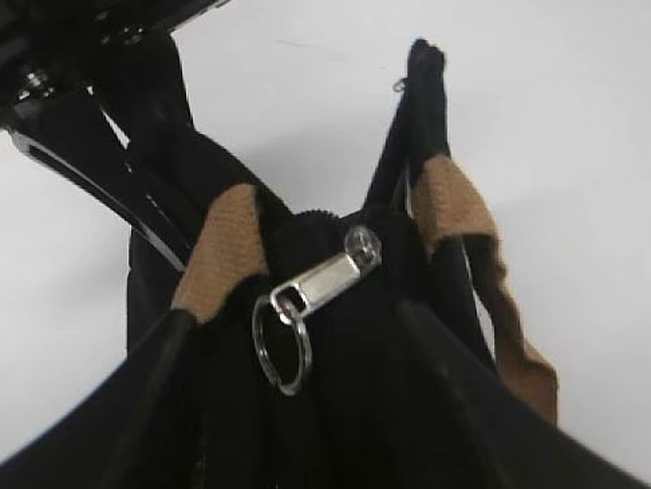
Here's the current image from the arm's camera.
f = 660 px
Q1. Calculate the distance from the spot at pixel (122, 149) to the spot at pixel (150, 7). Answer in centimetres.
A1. The Euclidean distance from the spot at pixel (122, 149) to the spot at pixel (150, 7) measures 5.6 centimetres.

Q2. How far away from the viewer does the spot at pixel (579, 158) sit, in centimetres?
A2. The spot at pixel (579, 158) appears at a camera distance of 39.9 centimetres.

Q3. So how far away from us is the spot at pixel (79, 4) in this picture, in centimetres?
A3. Along the camera's viewing axis, the spot at pixel (79, 4) is 20.5 centimetres out.

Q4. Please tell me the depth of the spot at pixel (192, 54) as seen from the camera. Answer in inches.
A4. In this image, the depth of the spot at pixel (192, 54) is roughly 16.7 inches.

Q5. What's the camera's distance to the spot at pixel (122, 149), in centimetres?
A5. The spot at pixel (122, 149) sits 22.0 centimetres from the camera.

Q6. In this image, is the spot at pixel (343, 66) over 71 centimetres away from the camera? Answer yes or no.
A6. no

